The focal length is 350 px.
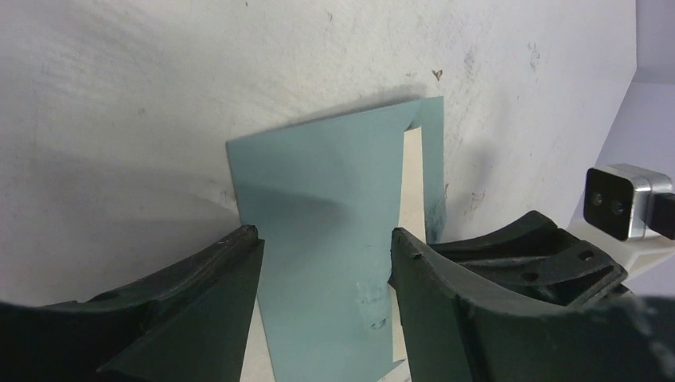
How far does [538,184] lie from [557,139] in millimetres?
64

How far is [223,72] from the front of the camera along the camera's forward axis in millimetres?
124

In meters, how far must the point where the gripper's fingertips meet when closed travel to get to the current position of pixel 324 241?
0.042

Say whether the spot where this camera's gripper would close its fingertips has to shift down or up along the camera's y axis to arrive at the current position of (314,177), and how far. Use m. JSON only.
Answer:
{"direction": "up", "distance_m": 0.026}

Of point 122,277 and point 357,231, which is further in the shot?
point 357,231

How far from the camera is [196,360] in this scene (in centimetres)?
8.7

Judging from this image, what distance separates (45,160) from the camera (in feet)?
0.322

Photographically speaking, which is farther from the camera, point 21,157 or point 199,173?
point 199,173

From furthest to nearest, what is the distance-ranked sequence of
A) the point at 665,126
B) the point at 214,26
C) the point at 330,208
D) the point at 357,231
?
the point at 665,126
the point at 357,231
the point at 330,208
the point at 214,26

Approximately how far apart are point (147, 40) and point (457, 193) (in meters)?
0.249

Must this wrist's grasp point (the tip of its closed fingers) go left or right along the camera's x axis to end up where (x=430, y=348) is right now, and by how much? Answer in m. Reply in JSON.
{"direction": "right", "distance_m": 0.030}

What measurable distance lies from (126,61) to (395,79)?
13.1cm

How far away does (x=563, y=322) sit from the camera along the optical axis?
41mm

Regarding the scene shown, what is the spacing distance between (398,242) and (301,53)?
0.287ft

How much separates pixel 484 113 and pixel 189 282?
0.863 feet

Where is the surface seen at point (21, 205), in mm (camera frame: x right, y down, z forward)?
(-90, 3, 98)

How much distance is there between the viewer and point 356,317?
0.235 metres

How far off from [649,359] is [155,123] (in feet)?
0.421

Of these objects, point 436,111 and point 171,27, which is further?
point 436,111

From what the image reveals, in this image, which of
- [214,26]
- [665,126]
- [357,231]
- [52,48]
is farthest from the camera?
[665,126]

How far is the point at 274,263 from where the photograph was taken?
17.2 centimetres

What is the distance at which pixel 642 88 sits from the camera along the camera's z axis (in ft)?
2.312

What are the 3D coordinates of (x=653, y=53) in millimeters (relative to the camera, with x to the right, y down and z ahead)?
(562, -250, 602)

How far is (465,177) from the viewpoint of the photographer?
291 millimetres

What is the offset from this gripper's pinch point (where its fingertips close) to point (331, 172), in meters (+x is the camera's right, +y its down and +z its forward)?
(0.003, -0.029, 0.027)

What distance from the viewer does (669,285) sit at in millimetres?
635

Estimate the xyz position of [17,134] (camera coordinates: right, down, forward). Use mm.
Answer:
(-86, -16, 92)
